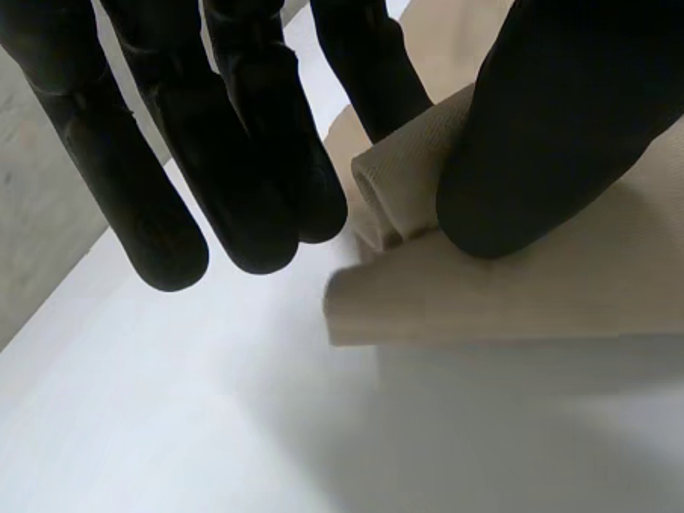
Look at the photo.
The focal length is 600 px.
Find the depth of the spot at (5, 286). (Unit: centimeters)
56.8 cm
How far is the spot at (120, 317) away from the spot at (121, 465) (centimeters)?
15.4 cm
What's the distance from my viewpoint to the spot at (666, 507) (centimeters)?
13.2 cm
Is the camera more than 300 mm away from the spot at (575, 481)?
no
